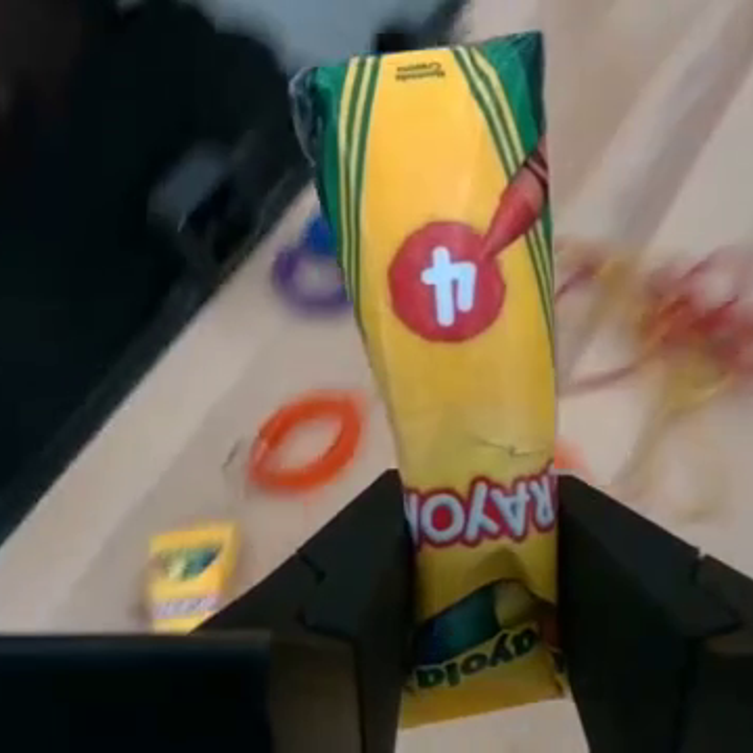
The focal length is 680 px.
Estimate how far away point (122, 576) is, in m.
0.30
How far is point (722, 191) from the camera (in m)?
0.35
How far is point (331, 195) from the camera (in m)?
0.09
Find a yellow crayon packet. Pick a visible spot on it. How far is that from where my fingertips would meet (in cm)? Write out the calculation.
Where the fingertips would meet: pixel (472, 496), depth ≈ 10.9 cm
Yellow crayon packet: pixel (191, 555), depth ≈ 27.3 cm
Ahead = object depth - fingertip depth = 27.3 - 10.9 = 16.4 cm
Right of the fingertips ≈ -9.7 cm
Down from the fingertips ≈ 5.2 cm
Straight-line distance = √(ahead² + right² + down²) = √(16.4² + (-9.7)² + 5.2²) = 19.8 cm
